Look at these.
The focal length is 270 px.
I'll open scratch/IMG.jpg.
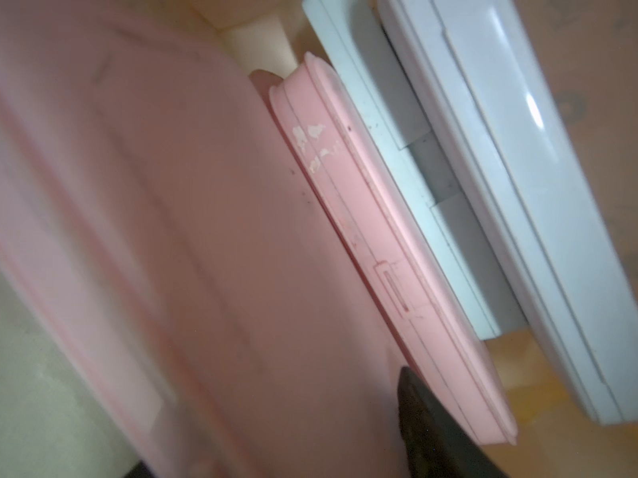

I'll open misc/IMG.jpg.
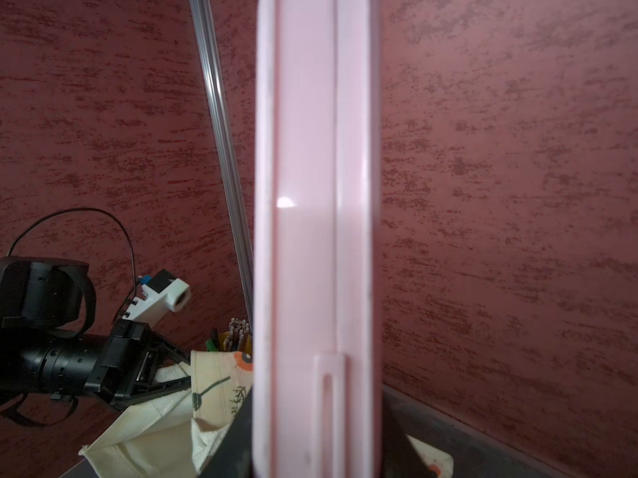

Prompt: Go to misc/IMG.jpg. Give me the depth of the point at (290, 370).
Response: 55 mm.

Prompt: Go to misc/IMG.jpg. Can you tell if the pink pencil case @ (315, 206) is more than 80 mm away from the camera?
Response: No.

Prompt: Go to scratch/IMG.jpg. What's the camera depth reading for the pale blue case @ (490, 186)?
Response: 80 mm.

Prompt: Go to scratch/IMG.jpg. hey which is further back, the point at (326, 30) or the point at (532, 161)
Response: The point at (326, 30).

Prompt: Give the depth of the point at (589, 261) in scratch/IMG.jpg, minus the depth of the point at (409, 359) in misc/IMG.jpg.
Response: -471 mm.

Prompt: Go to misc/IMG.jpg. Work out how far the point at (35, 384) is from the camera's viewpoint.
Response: 254 mm.

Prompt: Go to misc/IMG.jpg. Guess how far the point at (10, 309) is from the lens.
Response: 249 mm.

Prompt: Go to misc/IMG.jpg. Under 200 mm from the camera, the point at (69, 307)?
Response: No.

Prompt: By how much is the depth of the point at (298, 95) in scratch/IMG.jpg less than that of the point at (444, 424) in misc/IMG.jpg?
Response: 399 mm.

